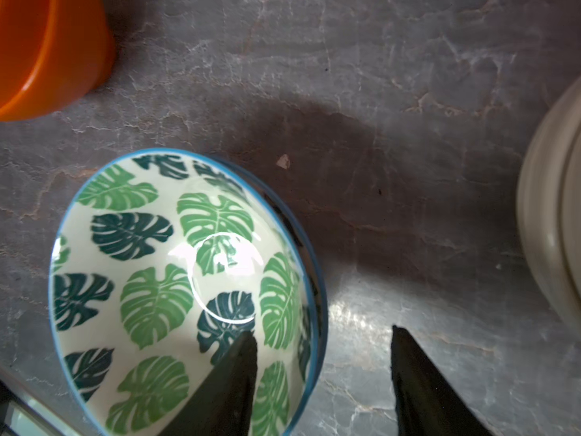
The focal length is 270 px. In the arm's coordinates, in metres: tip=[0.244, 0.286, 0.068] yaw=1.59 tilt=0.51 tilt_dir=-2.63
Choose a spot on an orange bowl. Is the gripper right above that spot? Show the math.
Orange bowl: pixel (12, 20)
Going straight down, the gripper lands at: (320, 345)
Error right in the picture ≈ -0.135 m
Error up in the picture ≈ 0.119 m
Picture right, in the arm's axes = (cos(yaw), sin(yaw)) = (cos(1.59), sin(1.59)) = (-0.019, 1.000)
Picture up, in the arm's axes = (-sin(yaw), cos(yaw)) = (-1.000, -0.019)
Move = error right * picture right + error up * picture up = -0.135 * (-0.019, 1.000) + 0.119 * (-1.000, -0.019) = (-0.116, -0.137) m
Goal = tip + move = (0.244, 0.286) + (-0.116, -0.137) = (0.128, 0.149) m
Length of the move = sqrt((-0.116)^2 + (-0.137)^2) = 0.180 m
Lined up (within 0.02 m)? 0.180 >= 0.02, so no
